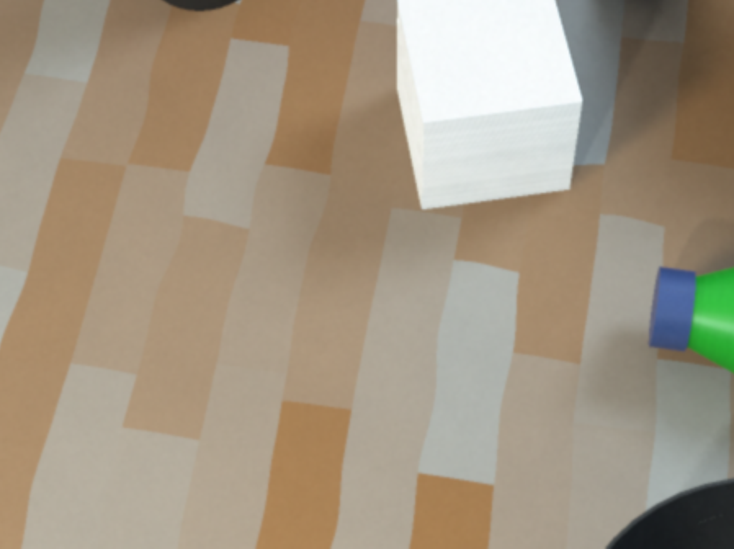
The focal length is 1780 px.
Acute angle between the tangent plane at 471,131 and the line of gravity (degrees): 0
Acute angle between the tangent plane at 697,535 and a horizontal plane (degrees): 74
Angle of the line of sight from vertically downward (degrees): 30
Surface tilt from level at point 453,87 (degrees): 0
